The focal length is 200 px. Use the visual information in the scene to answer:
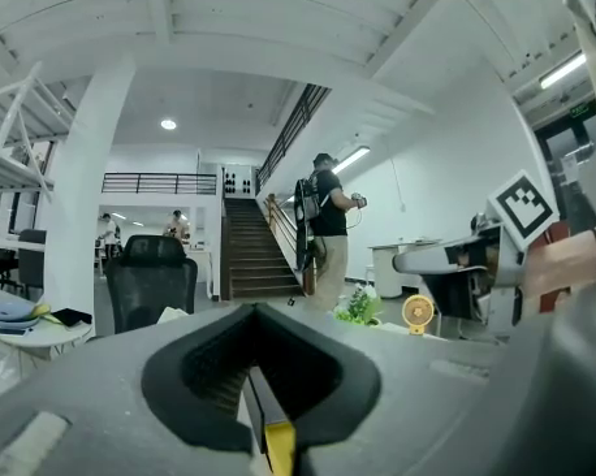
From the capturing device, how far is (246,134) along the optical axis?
6.391 metres

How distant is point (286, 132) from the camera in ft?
14.065

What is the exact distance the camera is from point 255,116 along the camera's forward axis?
19.281 ft

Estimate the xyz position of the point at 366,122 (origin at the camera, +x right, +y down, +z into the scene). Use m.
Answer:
(1.136, -1.742, 2.764)

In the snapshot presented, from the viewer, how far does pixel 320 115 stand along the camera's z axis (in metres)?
2.668

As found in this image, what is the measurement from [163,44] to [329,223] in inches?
83.12

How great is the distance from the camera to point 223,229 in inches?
111.30

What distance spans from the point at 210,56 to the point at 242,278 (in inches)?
123.07

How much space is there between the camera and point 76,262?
2.241 ft

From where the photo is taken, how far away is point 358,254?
4.069 m

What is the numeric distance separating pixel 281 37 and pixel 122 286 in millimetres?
2260

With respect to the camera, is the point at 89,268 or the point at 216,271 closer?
the point at 89,268

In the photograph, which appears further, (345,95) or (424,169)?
(424,169)

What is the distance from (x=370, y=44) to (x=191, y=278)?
2.518 metres

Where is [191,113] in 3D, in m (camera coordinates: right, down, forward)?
(-3.369, -4.080, 5.017)

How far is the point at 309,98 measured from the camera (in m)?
3.124

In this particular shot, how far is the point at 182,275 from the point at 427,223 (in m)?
2.972

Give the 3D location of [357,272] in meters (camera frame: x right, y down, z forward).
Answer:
(1.223, 0.718, 4.138)

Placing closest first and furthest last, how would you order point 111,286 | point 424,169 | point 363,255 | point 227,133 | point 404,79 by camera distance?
point 111,286 → point 404,79 → point 424,169 → point 363,255 → point 227,133

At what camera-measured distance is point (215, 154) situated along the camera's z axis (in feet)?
23.055

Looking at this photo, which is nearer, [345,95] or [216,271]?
[345,95]

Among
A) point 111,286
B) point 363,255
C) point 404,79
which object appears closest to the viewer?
point 111,286

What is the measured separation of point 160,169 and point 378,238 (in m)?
7.157
